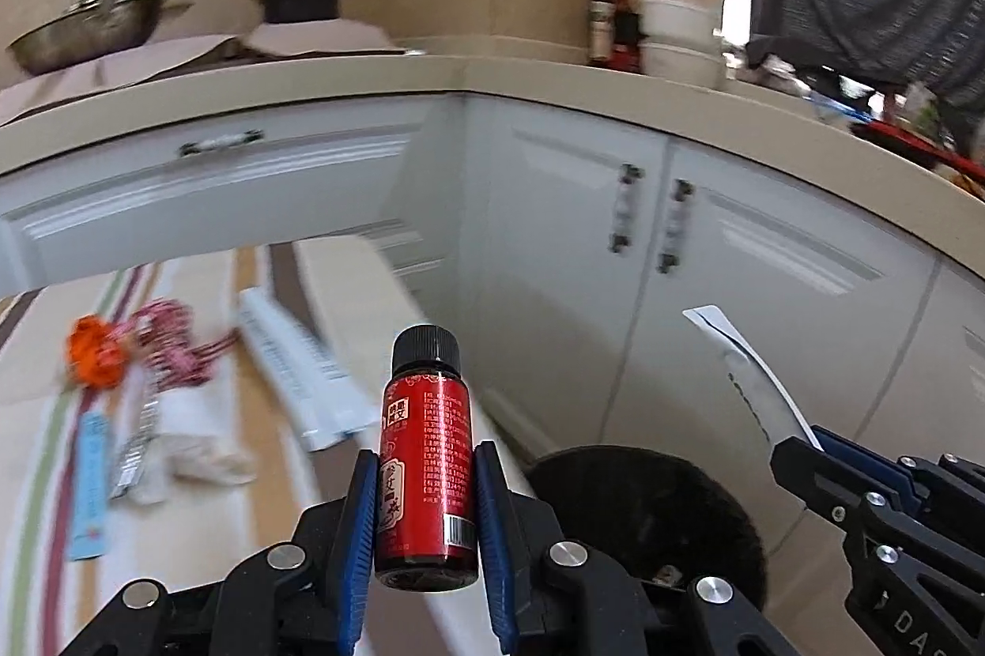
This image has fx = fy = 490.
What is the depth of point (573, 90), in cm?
55.1
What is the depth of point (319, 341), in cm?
31.5
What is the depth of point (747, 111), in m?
0.36
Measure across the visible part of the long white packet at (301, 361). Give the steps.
Physical size ≈ 3.8 cm
Edges: (268, 380), (326, 348)
Apparent size = √((326 - 268)² + (380 - 348)²) = 66 px
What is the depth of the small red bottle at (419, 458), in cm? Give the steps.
Physical size ≈ 2.2 cm
Edges: (379, 458), (473, 458)
Apparent size = 473 - 379 = 94 px
Depth = focal length × physical size / apparent size = 490 × 2.2 / 94 = 11.5 cm
